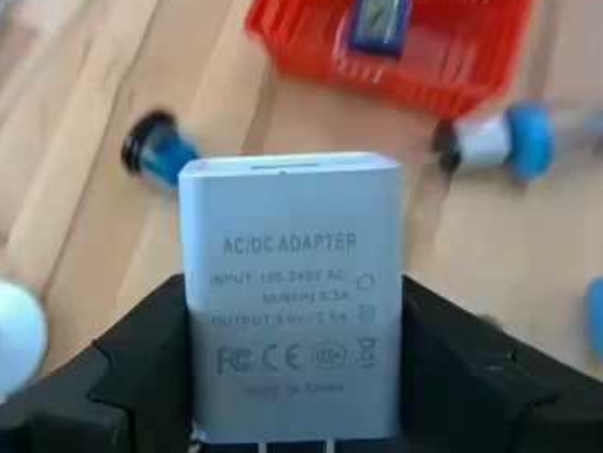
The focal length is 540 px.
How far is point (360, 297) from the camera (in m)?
0.09
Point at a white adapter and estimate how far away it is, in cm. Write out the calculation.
Position in the image: (290, 288)
Opposite edges: (189, 306), (400, 306)
Size in the image = 400 - 189 = 211 px
Physical size: about 3.4 cm
Depth = focal length * physical size / size in the image = 540 * 3.4 / 211 = 8.7 cm
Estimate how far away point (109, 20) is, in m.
0.40
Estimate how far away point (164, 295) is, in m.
0.09
